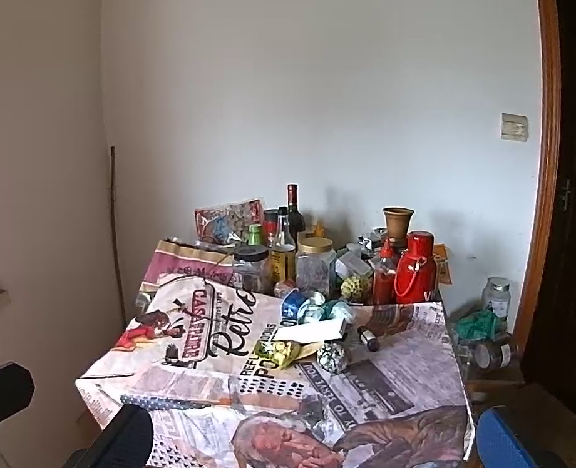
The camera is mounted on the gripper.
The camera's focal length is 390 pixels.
farthest of pixel (304, 366) and pixel (89, 176):
Pixel (89, 176)
pixel (2, 193) or pixel (253, 206) in front:
Pixel (2, 193)
pixel (2, 193) / pixel (175, 355) distance:
0.722 meters
pixel (444, 83) distance to camera:
1.068 meters
distance from camera to pixel (175, 355):
0.783 meters
lens-to-pixel (111, 248) distance:
1.431 meters
pixel (111, 248) → pixel (444, 83) length:
1.332 meters
pixel (89, 176) distance from pixel (253, 206):
0.636 meters
